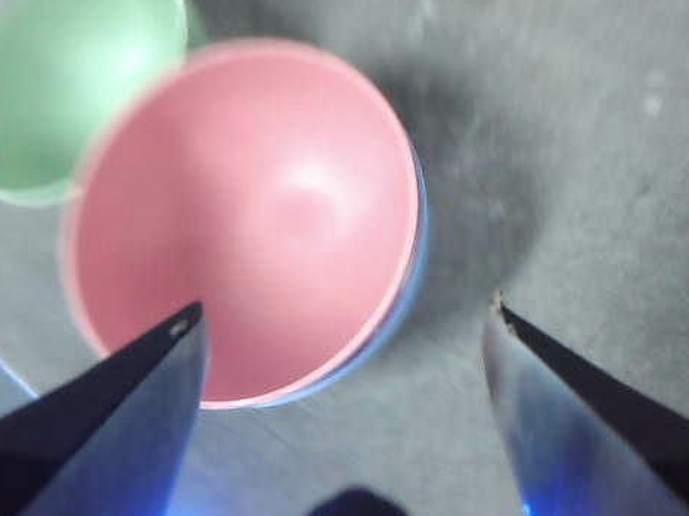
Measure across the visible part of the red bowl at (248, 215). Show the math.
Physical size: about 15.2 cm
Edge pixels: (98, 143), (404, 302)
Apparent size = sqrt((404 - 98)^2 + (302 - 143)^2) = 345 px
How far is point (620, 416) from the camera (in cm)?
8.4
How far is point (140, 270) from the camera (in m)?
0.307
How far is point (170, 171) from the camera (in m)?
0.320
